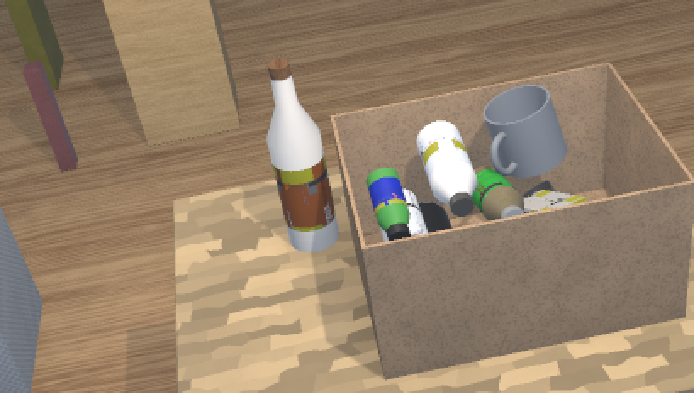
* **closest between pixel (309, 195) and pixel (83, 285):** Pixel (309, 195)
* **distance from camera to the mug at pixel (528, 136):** 132cm
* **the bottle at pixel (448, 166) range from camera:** 130cm
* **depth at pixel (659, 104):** 280cm
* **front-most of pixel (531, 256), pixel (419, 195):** Pixel (531, 256)
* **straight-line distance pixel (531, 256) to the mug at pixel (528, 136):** 19cm
